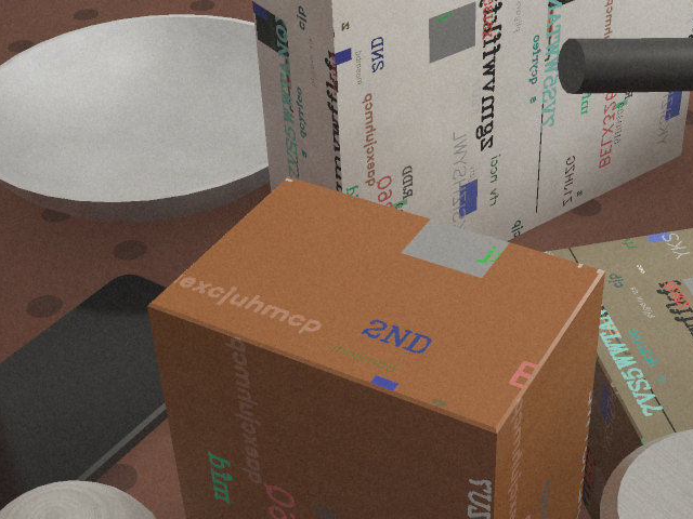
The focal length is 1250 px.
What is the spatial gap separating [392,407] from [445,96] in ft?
0.815

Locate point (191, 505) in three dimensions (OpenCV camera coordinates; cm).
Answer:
(-4.5, 7.1, 36.4)

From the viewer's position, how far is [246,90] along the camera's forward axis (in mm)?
687

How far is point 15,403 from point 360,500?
23.0 cm

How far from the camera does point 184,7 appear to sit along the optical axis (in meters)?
0.804

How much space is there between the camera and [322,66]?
0.481m

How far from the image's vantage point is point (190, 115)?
0.687 meters

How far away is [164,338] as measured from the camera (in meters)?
0.325

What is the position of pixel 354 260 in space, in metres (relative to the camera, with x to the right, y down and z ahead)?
(0.002, 0.000, 0.331)

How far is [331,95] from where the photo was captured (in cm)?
48.4

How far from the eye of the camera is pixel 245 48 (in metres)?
0.693

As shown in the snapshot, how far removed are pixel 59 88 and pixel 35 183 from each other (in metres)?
0.080

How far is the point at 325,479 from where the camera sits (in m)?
0.322

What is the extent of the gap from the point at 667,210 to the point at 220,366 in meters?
0.347

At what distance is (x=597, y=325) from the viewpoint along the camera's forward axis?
332 millimetres

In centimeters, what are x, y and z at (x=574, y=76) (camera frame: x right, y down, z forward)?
(8.9, -7.2, 48.6)

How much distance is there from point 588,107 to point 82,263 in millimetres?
247

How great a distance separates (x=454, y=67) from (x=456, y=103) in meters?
0.017
